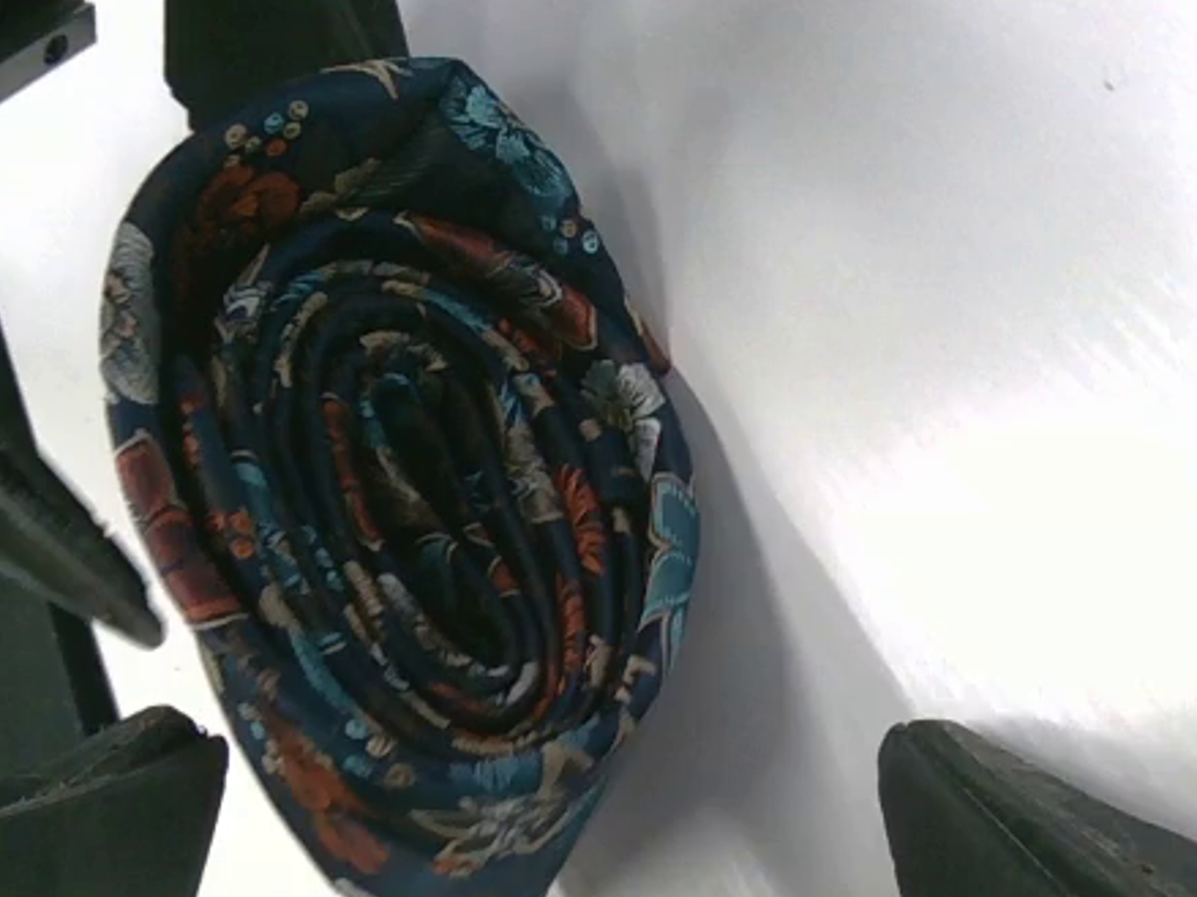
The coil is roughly 7.9 cm across.
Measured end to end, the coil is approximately 11.4 cm.
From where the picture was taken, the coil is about 18.3 cm away.
